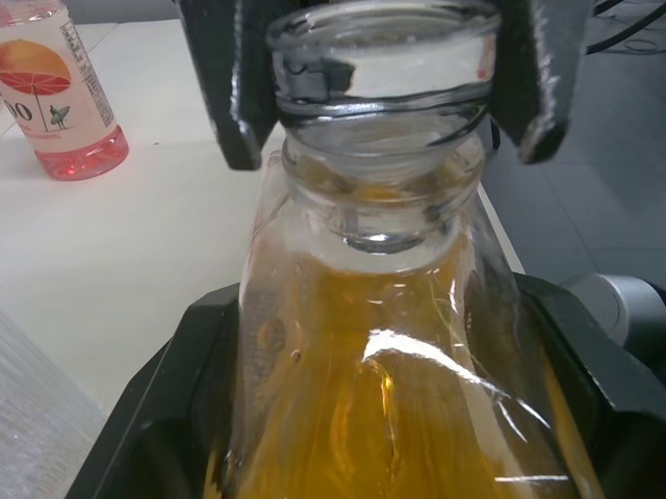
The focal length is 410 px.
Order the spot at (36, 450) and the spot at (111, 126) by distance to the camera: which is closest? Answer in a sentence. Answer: That's the spot at (36, 450).
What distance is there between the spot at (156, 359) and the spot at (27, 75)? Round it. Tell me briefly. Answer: 28 cm or so.
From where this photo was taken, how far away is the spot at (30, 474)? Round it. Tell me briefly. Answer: Estimated at 11 cm.
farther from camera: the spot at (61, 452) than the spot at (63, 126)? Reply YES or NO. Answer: NO.
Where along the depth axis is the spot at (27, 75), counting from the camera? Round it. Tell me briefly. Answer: Approximately 26 cm.
